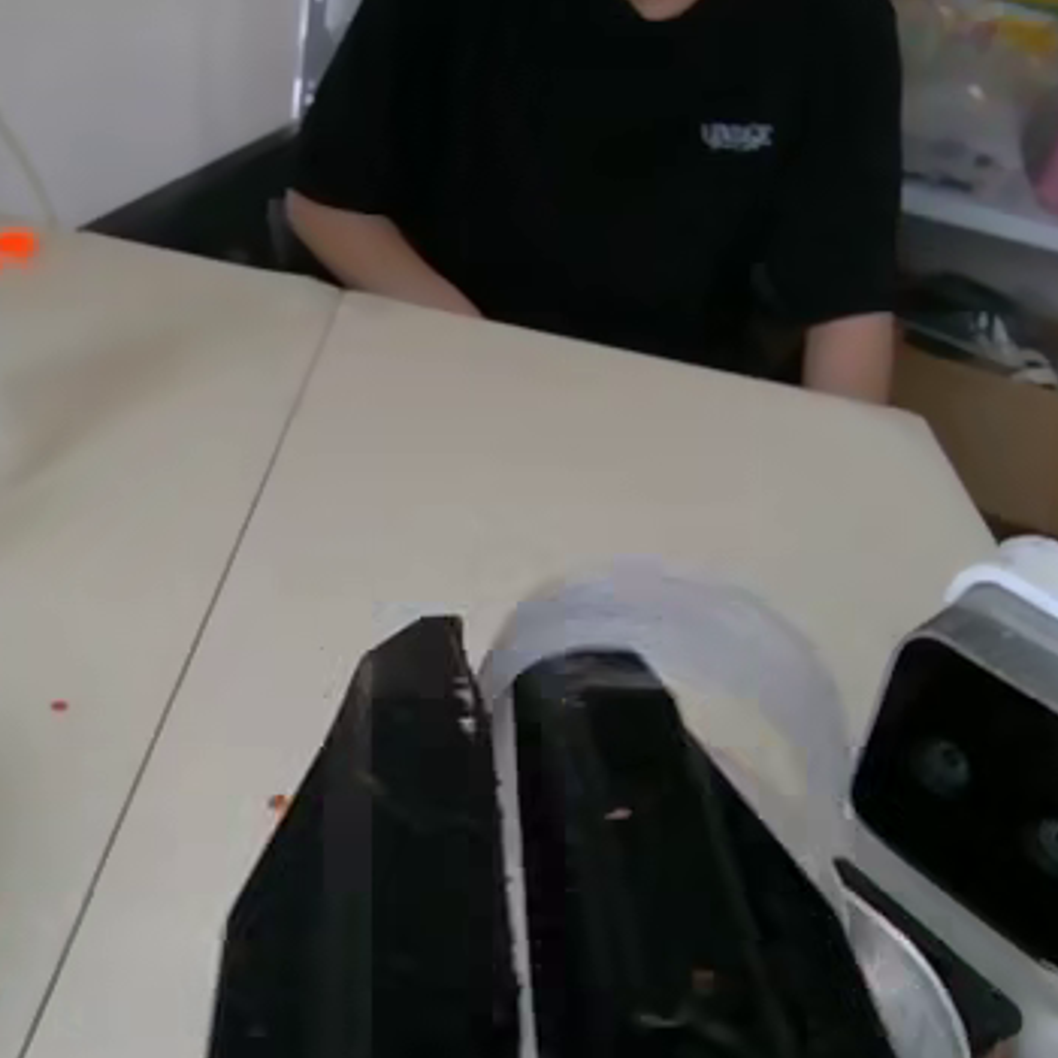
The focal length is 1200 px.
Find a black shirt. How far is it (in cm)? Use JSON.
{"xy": [630, 182], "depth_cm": 98.6}
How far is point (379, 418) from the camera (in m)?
0.65
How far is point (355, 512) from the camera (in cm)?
56.6
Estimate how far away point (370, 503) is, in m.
0.57
